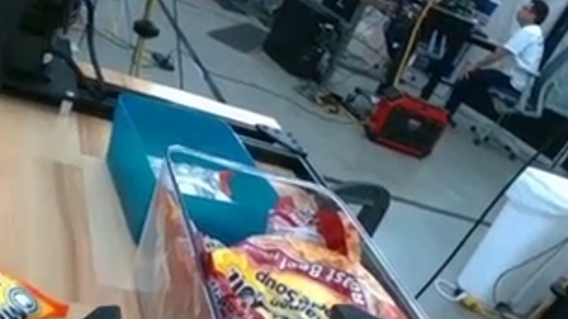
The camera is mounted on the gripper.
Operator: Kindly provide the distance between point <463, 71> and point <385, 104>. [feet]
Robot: 3.0 ft
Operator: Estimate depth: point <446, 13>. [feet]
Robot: 14.0 ft
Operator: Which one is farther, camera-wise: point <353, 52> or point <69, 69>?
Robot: point <353, 52>
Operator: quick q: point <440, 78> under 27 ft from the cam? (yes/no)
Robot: yes
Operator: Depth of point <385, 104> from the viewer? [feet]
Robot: 13.3 ft
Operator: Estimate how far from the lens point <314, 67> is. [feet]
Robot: 15.2 ft
